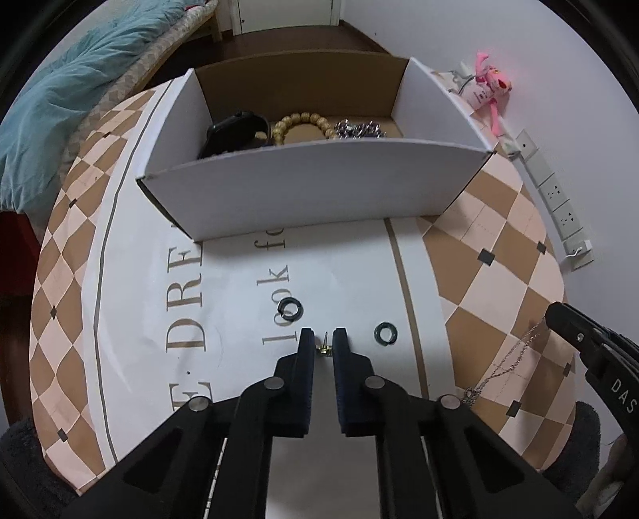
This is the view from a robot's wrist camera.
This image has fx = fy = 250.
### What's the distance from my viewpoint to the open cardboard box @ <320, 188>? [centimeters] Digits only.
11.9

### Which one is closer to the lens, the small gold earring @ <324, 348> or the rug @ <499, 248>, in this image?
small gold earring

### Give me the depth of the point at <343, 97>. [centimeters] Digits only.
17.3

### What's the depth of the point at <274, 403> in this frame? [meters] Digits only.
0.071

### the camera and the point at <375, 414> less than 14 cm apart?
Yep.

